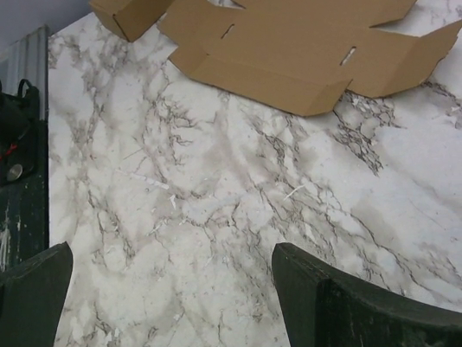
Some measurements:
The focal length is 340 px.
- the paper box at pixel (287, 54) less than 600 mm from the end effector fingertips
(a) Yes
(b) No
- a
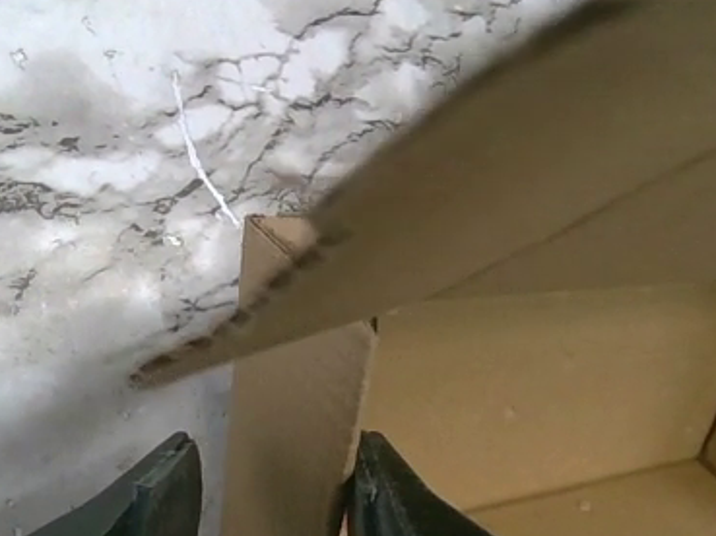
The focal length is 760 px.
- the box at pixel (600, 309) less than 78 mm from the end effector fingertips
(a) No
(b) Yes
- a
